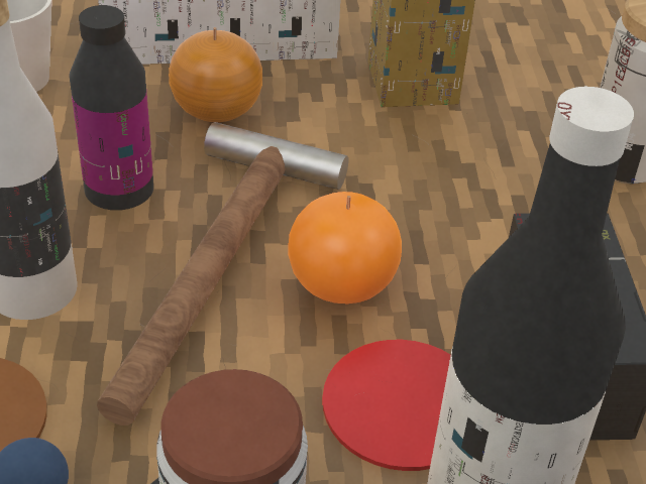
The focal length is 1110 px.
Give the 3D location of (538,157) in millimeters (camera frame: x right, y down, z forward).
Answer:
(175, -69, 900)

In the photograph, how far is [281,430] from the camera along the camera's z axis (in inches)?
21.94

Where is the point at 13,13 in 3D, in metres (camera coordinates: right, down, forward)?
(-0.260, -0.192, 0.938)

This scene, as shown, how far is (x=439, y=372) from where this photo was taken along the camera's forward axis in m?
0.721

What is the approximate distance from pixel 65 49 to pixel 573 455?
628mm

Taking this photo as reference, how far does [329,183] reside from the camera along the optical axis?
847mm

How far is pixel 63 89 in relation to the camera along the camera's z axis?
36.97 inches

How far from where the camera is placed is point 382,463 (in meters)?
0.667

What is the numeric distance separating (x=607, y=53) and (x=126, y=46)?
0.474 meters

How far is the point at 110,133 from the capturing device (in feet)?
2.562

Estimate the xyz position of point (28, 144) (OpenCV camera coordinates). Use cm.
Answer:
(-17.3, -5.7, 65.6)

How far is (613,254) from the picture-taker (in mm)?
710

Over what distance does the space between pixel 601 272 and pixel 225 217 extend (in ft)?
1.209

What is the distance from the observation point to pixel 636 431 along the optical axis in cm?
68.6

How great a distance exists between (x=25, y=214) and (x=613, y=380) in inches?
14.51

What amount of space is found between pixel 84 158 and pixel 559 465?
0.430 meters

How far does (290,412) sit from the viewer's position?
0.566m

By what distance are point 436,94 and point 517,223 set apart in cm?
24.0
